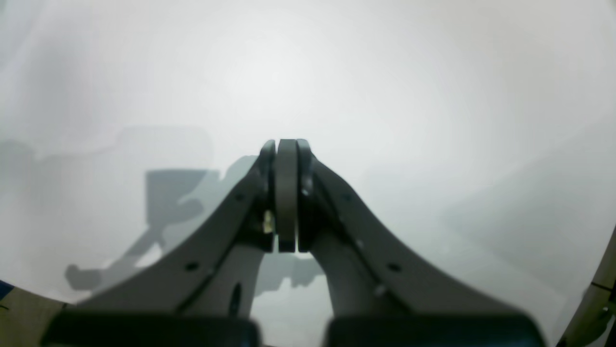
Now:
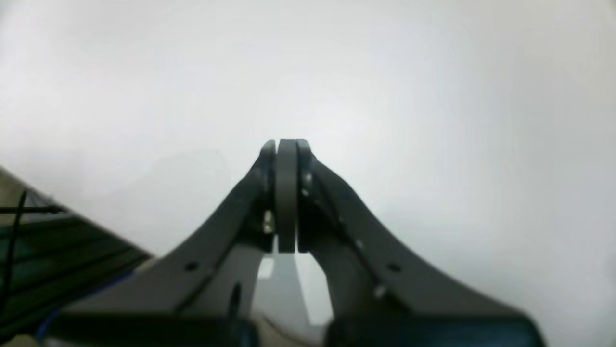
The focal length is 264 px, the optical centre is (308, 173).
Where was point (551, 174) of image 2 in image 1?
[401, 135]
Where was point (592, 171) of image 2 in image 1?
[439, 129]
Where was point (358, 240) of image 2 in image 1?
on the gripper
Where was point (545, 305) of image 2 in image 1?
hidden
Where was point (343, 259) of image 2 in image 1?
on the gripper
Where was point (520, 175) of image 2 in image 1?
[372, 138]
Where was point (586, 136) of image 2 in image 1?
[438, 93]
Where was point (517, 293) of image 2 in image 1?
hidden
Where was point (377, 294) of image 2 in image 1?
on the gripper
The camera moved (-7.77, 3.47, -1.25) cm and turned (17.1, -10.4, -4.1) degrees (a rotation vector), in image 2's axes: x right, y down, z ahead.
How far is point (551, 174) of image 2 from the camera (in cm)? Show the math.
In image 1: (401, 135)
Lens distortion: small
Corrected for the turn = (401, 135) rotated by (-17.1, 10.4, 4.1) degrees = (460, 224)
Parallax in x = 460 - 551 = -91 px
Pixels from centre = 460 - 308 = 152 px
Depth = (focal length * move right - pixels from centre * move ahead) / parallax = (264 * (-7.77) - 152 * (-1.25)) / (-91) = (-2051.28 - (-190)) / (-91) = -1861.28 / (-91) = 20.5 cm
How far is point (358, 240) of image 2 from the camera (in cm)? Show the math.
In image 1: it moves with the camera, so can't triangulate
Depth by eye ~ 6.5 cm
